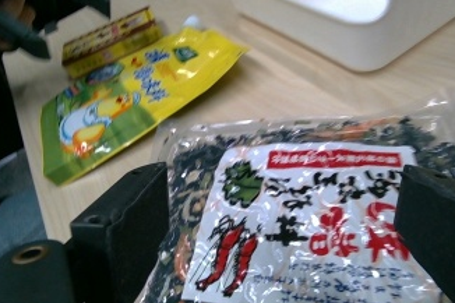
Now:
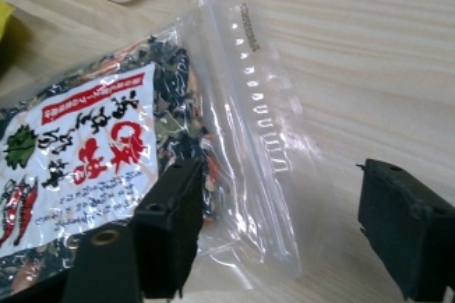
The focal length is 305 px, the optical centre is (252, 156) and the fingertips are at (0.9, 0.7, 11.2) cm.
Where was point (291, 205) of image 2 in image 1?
out of view
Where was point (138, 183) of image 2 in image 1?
[409, 287]
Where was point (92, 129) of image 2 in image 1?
[339, 196]
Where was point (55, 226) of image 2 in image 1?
[282, 295]
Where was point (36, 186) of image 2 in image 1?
[258, 235]
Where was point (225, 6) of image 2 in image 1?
out of view
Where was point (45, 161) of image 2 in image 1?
[273, 211]
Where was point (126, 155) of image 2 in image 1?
[389, 245]
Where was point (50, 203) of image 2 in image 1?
[277, 262]
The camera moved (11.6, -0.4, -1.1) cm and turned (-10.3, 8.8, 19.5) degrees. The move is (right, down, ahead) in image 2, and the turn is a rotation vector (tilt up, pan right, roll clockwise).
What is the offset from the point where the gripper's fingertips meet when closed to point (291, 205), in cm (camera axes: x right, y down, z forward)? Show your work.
In image 1: out of view, so can't triangulate
Estimated depth ≈ 14.4 cm
Right of the camera = (x − centre x) × depth / focal length = (291 − 252) × 14.4 / 305 = 1.8 cm
Down from the camera = (y − centre y) × depth / focal length = (205 − 156) × 14.4 / 305 = 2.3 cm
From the fingertips = (right, down, depth) − fingertips = (1.8, 2.3, 14.4) − (0.9, 0.7, 11.2) = (0.9, 1.6, 3.2) cm
Would closing now pinch that exact spot? no
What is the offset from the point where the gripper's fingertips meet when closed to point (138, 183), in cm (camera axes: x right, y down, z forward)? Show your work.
In image 1: (409, 287)
Lens distortion: small
Without the rotation = (409, 287) rotated by (10.3, -8.8, -19.5) degrees = (371, 176)
Disparity in x = 371 − 138 = 233 px
Pixels from centre = 371 − 252 = 119 px
Depth = (focal length × move right − pixels from centre × move ahead) / disparity = (305 × 11.6 − 119 × (-1.1)) / 233 = (3538 − (-130.9)) / 233 = 3668.9 / 233 = 15.7 cm
Right of the camera = (x − centre x) × depth / focal length = (138 − 252) × 15.7 / 305 = -5.9 cm
Down from the camera = (y − centre y) × depth / focal length = (183 − 156) × 15.7 / 305 = 1.4 cm
From the fingertips = (right, down, depth) − fingertips = (-5.9, 1.4, 15.7) − (0.9, 0.7, 11.2) = (-6.8, 0.7, 4.5) cm
Would closing now pinch that exact spot? no
